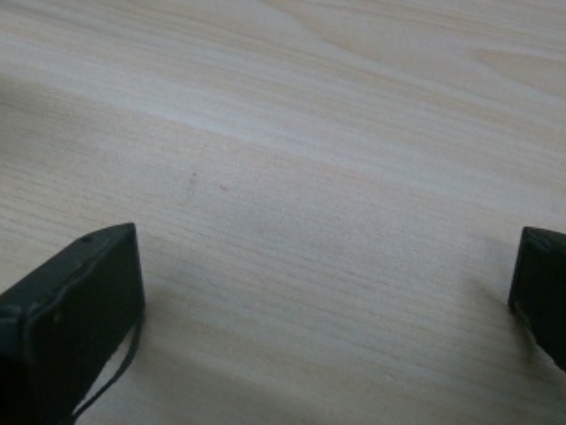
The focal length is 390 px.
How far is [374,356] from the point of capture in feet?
0.306

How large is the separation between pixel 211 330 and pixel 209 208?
0.035m

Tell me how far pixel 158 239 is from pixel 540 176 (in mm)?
116

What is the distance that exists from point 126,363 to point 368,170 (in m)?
0.084

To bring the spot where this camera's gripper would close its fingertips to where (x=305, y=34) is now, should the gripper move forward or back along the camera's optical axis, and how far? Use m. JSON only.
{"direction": "forward", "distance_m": 0.034}

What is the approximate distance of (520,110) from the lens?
0.129 m

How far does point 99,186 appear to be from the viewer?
0.116m

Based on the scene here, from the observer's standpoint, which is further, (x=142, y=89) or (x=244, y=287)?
(x=142, y=89)

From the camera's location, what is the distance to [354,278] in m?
0.102

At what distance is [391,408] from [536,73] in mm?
127

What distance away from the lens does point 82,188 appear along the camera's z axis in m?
0.115

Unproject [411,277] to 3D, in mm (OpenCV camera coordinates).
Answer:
(34, 17, 102)

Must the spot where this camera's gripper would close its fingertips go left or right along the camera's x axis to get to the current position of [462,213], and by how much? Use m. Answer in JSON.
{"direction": "right", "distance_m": 0.041}

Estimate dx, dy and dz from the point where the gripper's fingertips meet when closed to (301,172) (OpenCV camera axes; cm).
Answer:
(-0.6, -1.9, 0.5)

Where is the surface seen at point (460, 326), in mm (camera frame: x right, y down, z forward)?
(45, 29, 96)

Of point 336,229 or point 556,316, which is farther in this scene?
point 336,229

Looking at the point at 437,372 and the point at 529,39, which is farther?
the point at 529,39

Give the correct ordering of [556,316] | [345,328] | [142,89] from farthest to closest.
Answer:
1. [142,89]
2. [345,328]
3. [556,316]

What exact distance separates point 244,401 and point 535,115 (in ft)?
0.417

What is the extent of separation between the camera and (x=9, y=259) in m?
0.105

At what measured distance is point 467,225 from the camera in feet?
0.358

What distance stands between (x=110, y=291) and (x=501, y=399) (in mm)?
90

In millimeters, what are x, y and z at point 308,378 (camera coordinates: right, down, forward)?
(6, 39, 91)

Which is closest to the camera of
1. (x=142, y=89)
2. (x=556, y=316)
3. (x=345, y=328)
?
(x=556, y=316)

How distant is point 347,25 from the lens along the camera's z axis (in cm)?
14.8

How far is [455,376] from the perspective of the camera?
0.091 metres

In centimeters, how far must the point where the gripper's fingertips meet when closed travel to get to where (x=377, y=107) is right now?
5.0
